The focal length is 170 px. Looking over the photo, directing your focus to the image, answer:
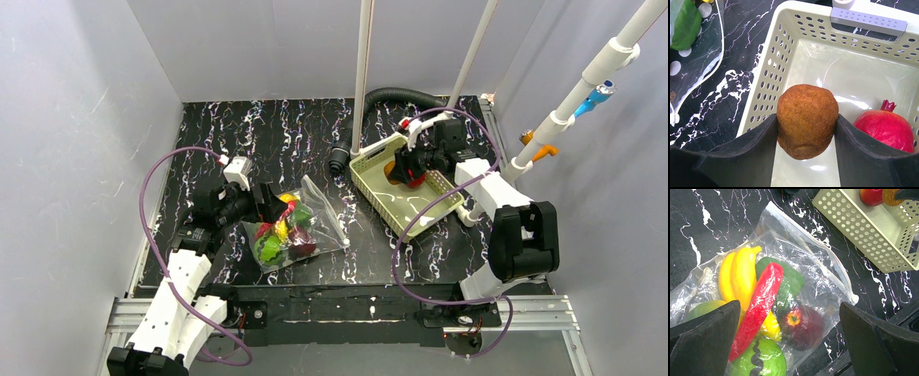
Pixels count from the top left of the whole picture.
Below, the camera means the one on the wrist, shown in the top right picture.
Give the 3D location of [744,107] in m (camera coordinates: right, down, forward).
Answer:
(-0.085, 0.024, 0.295)

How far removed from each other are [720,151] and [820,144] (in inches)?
3.15

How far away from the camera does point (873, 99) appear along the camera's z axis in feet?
0.782

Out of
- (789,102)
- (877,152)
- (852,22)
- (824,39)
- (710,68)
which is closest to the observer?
(877,152)

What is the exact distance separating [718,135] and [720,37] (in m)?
0.175

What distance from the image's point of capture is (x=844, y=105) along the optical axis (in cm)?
24.9

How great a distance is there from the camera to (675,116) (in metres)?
0.270

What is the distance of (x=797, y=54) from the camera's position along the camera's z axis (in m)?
0.273

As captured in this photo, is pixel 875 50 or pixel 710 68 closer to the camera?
pixel 875 50

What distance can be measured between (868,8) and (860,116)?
146 mm

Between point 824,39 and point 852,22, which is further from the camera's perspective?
point 824,39

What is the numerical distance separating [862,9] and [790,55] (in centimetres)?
11.9

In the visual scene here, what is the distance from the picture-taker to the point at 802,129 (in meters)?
0.127

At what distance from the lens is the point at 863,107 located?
0.241m

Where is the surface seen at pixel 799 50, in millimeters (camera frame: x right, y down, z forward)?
(8, -69, 273)

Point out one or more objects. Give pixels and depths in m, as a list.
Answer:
- red pomegranate (884, 128): 0.172 m
- pale green basket (868, 21): 0.171 m
- brown fuzzy fruit (807, 113): 0.126 m

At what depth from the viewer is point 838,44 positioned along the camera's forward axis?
24.7 centimetres

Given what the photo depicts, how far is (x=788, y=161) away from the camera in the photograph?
0.265 meters
